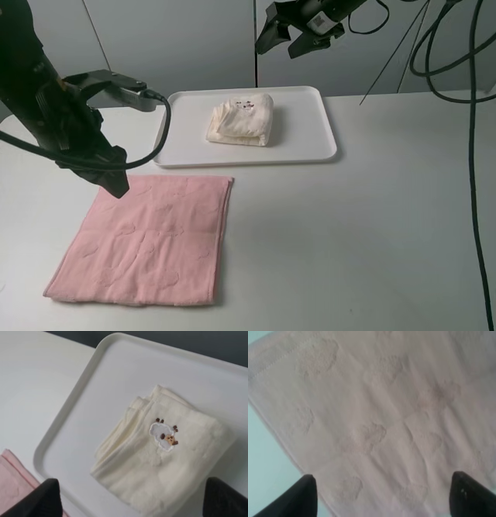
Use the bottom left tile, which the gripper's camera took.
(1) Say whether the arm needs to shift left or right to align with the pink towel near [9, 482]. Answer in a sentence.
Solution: From the hand's current position, the pink towel near [9, 482] is to the left.
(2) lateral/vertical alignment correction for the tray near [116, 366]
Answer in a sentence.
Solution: The horizontal and vertical correction to target the tray near [116, 366] is 0.007m to the left and 0.014m up.
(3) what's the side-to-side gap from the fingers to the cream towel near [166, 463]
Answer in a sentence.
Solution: The side-to-side move that centers the gripper on the cream towel near [166, 463] is 0.050m to the right.
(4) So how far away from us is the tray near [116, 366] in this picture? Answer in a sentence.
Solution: In camera coordinates, the tray near [116, 366] has a depth of 0.382m.
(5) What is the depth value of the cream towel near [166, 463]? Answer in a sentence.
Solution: Seen from the camera, the cream towel near [166, 463] lies at a depth of 0.272m.
